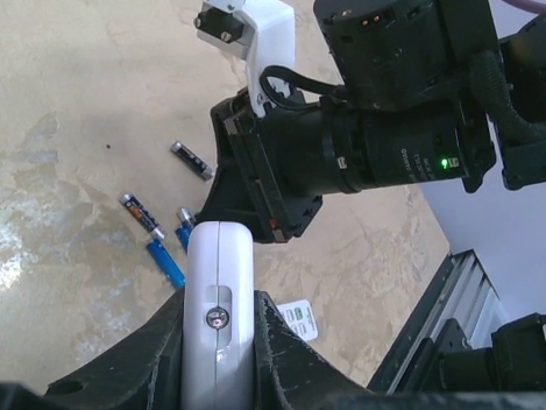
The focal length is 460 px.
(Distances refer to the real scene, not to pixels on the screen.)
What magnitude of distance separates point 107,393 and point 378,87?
0.187 m

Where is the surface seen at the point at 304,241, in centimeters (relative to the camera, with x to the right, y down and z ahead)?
(3.1, 3.7, 46.3)

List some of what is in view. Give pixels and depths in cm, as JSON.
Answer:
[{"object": "remote", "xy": [217, 327], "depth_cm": 10.1}]

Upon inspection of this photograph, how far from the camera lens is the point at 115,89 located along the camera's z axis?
36.2cm

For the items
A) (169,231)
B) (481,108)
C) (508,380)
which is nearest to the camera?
(481,108)

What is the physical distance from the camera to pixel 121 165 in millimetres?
336

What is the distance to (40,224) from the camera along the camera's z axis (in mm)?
275

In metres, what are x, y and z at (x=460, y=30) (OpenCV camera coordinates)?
(0.080, -0.074, 0.201)

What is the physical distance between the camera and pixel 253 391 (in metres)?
0.098

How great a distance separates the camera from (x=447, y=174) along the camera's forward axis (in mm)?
246

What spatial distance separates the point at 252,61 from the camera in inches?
10.37

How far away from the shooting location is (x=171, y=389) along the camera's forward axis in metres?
0.094

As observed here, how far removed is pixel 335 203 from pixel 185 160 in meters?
0.215

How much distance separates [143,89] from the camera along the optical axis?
0.383 meters

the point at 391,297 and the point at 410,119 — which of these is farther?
the point at 391,297

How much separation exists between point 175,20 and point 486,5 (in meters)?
0.331

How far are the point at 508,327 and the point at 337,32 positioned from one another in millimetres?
410

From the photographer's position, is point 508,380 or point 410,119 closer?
point 410,119
